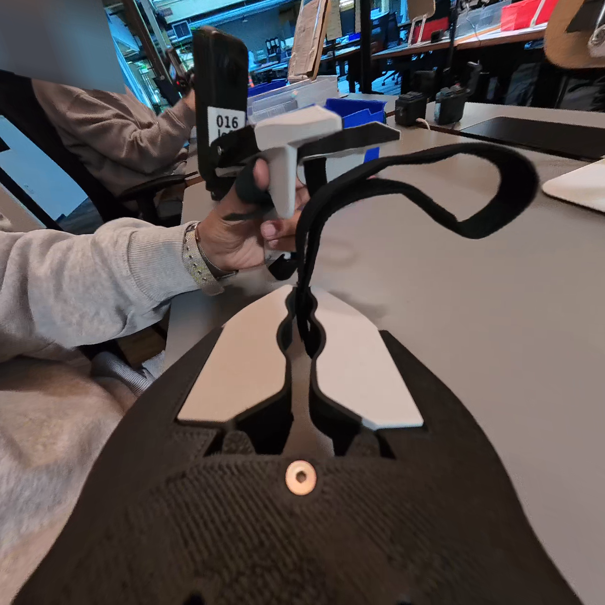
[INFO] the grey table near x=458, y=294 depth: 23.5cm
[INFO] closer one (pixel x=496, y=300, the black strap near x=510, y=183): the black strap near x=510, y=183
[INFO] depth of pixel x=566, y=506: 12.8cm
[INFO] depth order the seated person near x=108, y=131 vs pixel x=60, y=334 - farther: the seated person near x=108, y=131
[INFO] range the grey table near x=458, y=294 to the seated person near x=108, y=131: 107.3cm
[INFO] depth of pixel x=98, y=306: 29.4cm
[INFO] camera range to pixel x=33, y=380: 26.3cm
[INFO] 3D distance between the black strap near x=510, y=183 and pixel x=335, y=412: 10.9cm
